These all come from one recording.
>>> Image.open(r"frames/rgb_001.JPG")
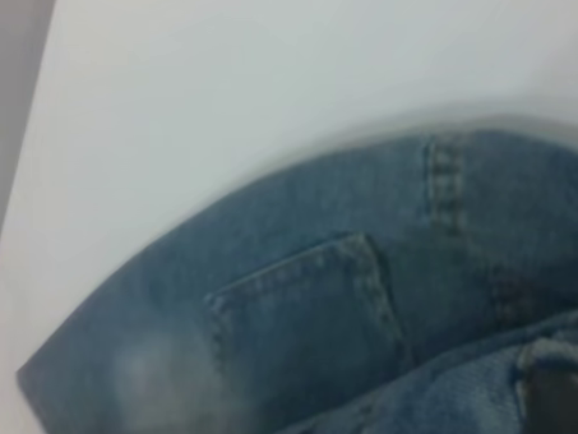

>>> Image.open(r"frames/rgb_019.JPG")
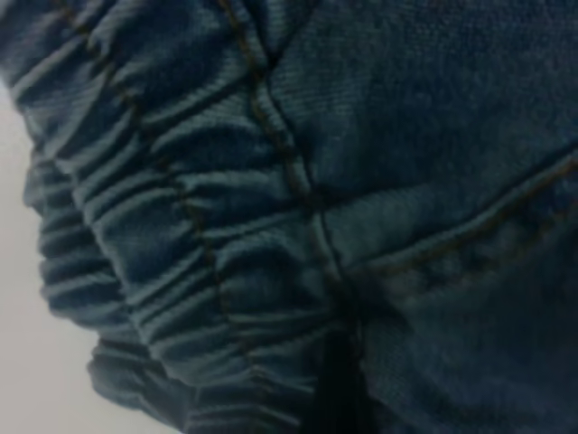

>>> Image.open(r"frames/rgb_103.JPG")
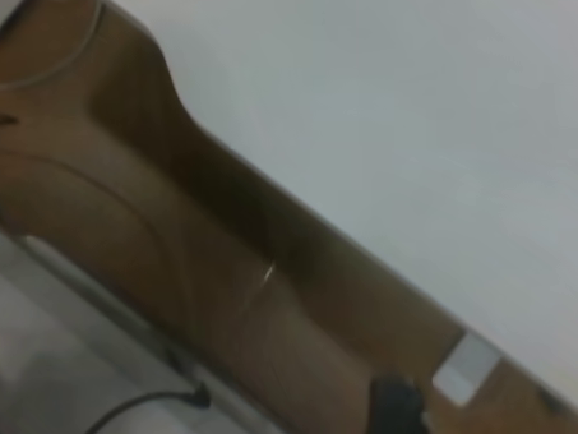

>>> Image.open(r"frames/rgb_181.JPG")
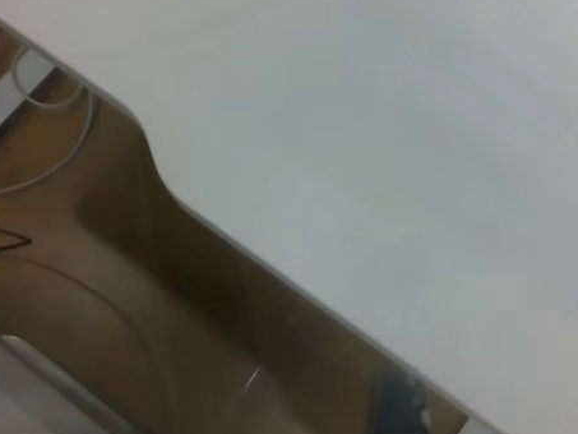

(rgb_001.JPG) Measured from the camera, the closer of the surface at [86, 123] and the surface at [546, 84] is the surface at [546, 84].
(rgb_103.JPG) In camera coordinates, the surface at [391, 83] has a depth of 15.5 in.
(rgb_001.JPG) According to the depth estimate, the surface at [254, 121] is 10.3 in from the camera.
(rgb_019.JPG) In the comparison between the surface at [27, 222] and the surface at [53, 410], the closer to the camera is the surface at [27, 222].
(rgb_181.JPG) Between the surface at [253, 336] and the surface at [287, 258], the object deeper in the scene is the surface at [253, 336].
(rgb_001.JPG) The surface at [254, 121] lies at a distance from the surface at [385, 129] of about 2.3 in.
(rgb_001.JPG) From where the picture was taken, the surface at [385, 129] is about 8.7 in away.
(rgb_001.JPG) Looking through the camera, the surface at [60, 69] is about 14.2 in away.
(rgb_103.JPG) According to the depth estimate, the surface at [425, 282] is 14.7 in from the camera.
